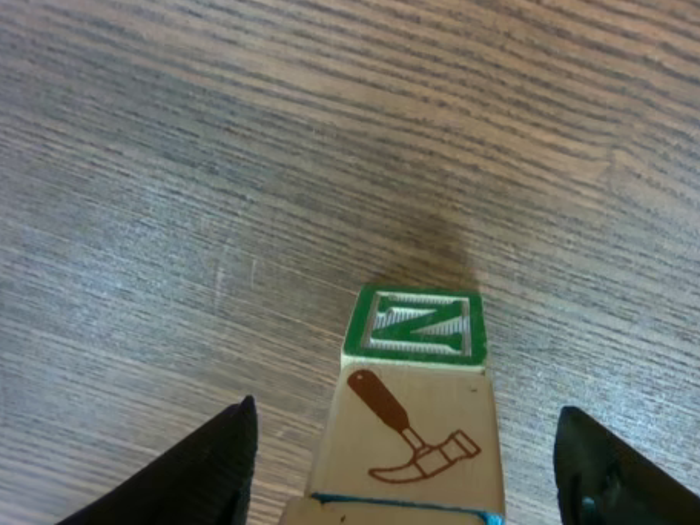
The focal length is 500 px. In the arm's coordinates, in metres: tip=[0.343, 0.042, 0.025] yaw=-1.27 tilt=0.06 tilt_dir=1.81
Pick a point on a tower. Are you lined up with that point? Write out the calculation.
Tower: pixel (413, 375)
Going straight down, the gripper lands at: (413, 323)
Offset right in the picture: about 0.001 m
Offset up in the picture: about 0.011 m (measured in the arm's xy plane; from this camera angle, the point appears below the landing spot)
Picture right, in the arm's axes = (cos(yaw), sin(yaw)) = (cos(-1.27), sin(-1.27)) = (0.296, -0.955)
Picture up, in the arm's axes = (-sin(yaw), cos(yaw)) = (0.955, 0.296)
Move = offset right * picture right + offset up * picture up = 0.001 * (0.296, -0.955) + 0.011 * (0.955, 0.296) = (0.011, 0.002) m
New position = tip + move = (0.343, 0.042) + (0.011, 0.002) = (0.354, 0.044) m
Length of the move = sqrt(0.011^2 + 0.002^2) = 0.011 m
Lined up (within 0.02 m)? 0.011 < 0.02, so yes
